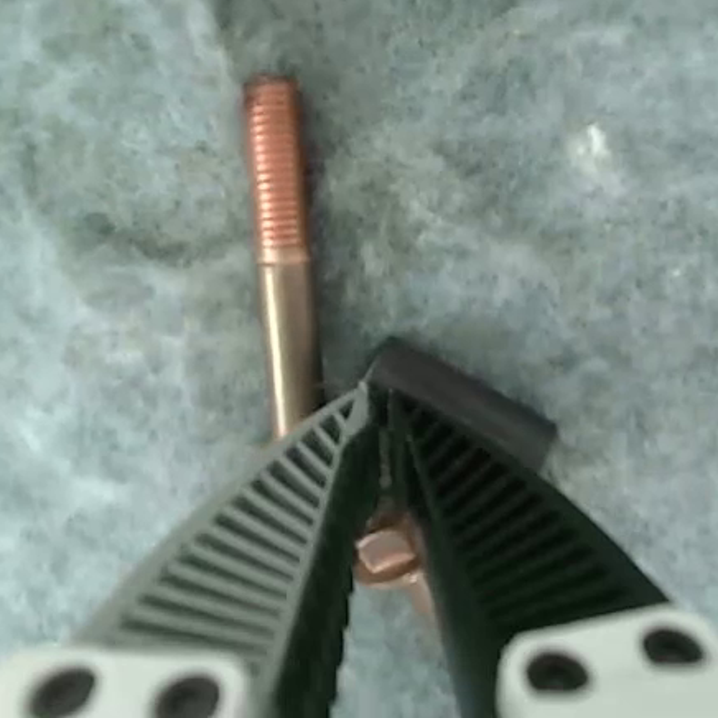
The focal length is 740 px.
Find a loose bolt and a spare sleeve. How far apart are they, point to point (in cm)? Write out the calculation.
Loose bolt: at (280, 257), depth: about 12.2 cm
Spare sleeve: at (466, 402), depth: about 12.9 cm
Gap across the image: about 3.9 cm
Depth gap = 12.9 - 12.2 = 0.7 cm
Straight-line distance = sqrt(gap across the image^2 + depth gap^2) = sqrt(3.9^2 + 0.7^2) = 4.0 cm
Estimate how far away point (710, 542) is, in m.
0.145
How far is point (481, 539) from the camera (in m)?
0.094
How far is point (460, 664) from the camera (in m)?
0.085
